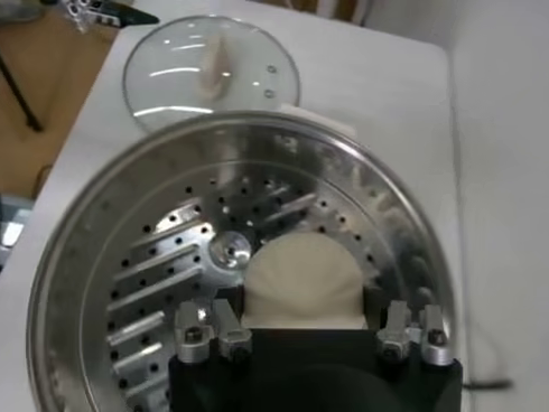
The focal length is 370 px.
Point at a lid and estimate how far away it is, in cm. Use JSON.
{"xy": [207, 66], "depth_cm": 55.3}
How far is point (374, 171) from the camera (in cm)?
30.9
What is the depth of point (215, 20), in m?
0.654
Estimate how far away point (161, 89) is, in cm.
58.1
